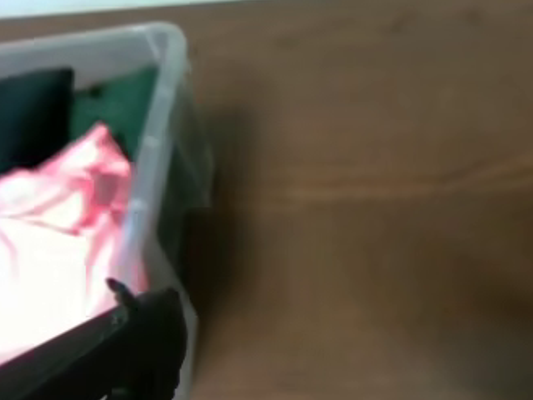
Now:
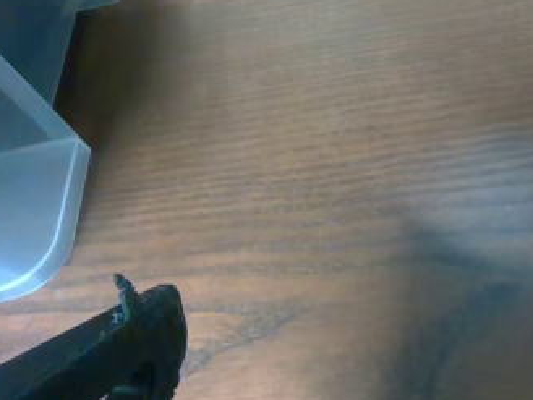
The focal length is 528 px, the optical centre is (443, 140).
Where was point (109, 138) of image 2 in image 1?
[210, 310]
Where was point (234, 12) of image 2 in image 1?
[289, 220]
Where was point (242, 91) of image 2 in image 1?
[296, 280]
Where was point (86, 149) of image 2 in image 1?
[195, 316]
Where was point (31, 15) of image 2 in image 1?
[165, 226]
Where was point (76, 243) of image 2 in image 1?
[193, 383]
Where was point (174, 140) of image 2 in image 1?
[253, 313]
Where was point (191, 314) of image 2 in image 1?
out of view
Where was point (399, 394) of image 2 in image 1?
out of view
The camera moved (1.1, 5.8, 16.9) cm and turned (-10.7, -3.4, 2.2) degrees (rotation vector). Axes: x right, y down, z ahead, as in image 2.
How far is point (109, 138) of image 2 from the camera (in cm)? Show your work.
Same point in image 1: (210, 310)
Lens distortion: small
Corrected for the turn = (210, 310) rotated by (10.7, 3.4, -2.2) degrees = (260, 211)
Shift in x = 260 - 109 = 151 px
Pixels from centre = 260 - 443 = -183 px
Depth = (focal length * move right - pixels from centre * move ahead) / shift = (528 * 1.1 - (-183) * 16.9) / 151 = (580.8 - (-3092.7)) / 151 = 3673.5 / 151 = 24.3 cm
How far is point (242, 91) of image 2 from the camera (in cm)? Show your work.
Same point in image 1: (296, 280)
Lens distortion: small
Corrected for the turn = (296, 280) rotated by (10.7, 3.4, -2.2) degrees = (337, 182)
Shift in x = 337 - 242 = 95 px
Pixels from centre = 337 - 443 = -106 px
Depth = (focal length * move right - pixels from centre * move ahead) / shift = (528 * 1.1 - (-106) * 16.9) / 95 = (580.8 - (-1791.4)) / 95 = 2372.2 / 95 = 25.0 cm
